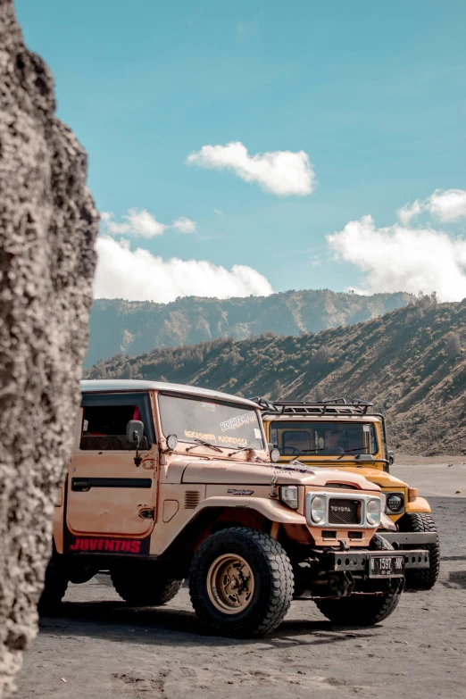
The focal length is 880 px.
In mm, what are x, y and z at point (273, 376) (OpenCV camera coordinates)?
(3456, 2279, 74812)

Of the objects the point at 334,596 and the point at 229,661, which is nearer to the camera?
the point at 229,661

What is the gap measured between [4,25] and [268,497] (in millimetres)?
5924

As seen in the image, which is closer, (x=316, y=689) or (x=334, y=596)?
(x=316, y=689)

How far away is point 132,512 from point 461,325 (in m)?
59.8

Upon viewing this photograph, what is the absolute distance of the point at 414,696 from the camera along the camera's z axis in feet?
18.0

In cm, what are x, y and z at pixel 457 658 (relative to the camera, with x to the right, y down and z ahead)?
(169, 233, 664)

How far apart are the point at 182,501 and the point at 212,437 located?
1040 millimetres

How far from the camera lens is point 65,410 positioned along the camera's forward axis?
7.26 ft

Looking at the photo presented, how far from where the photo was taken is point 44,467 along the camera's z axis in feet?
7.11

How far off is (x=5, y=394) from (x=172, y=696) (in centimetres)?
395

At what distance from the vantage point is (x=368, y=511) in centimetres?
815

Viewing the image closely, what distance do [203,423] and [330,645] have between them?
246cm

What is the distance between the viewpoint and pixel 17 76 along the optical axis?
6.77 ft

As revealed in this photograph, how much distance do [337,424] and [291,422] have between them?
2.16 feet

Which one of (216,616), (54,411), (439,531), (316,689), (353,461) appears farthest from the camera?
(439,531)

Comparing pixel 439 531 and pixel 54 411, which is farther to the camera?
pixel 439 531

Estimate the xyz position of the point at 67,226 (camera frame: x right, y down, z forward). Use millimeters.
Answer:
(-423, -314, 2244)

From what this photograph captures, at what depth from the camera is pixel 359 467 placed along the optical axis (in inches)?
459

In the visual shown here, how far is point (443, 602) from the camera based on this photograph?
959 centimetres

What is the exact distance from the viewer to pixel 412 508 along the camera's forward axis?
10.6 m

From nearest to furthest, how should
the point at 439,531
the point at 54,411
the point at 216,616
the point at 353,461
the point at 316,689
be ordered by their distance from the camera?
the point at 54,411, the point at 316,689, the point at 216,616, the point at 353,461, the point at 439,531

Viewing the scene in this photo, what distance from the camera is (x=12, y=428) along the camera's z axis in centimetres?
198
